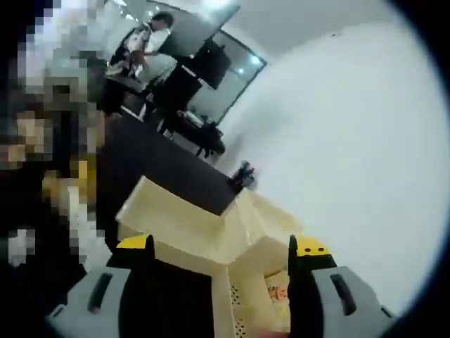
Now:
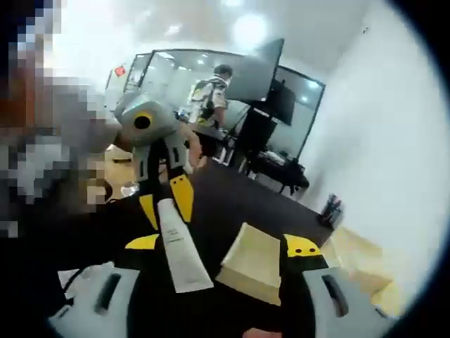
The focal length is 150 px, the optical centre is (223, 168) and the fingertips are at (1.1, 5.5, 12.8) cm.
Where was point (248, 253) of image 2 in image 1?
[150, 212]
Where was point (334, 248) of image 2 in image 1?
[239, 211]
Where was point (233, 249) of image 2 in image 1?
[129, 203]
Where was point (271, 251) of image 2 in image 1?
[174, 210]
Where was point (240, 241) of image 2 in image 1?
[137, 195]
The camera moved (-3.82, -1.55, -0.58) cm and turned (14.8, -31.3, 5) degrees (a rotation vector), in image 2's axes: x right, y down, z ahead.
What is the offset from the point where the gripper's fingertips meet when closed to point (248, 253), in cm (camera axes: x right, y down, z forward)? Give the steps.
Same point in image 1: (150, 212)
Lens distortion: too large to triangulate
Depth by eye ≈ 24.7 cm
Right of the camera ≈ 4.8 cm
Down from the camera ≈ 16.1 cm
From the fingertips = (right, down, depth) − fingertips = (4.8, 16.1, 24.7) − (1.1, 5.5, 12.8) = (3.7, 10.6, 11.9) cm
Between the fingers? no
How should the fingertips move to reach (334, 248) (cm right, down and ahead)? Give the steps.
Same point in image 1: (239, 211)
Lens distortion: too large to triangulate
Depth by eye ≈ 19.8 cm
Right of the camera ≈ 21.6 cm
Down from the camera ≈ 15.4 cm
From the fingertips = (right, down, depth) − fingertips = (21.6, 15.4, 19.8) − (1.1, 5.5, 12.8) = (20.5, 9.9, 7.0) cm
Between the fingers? no
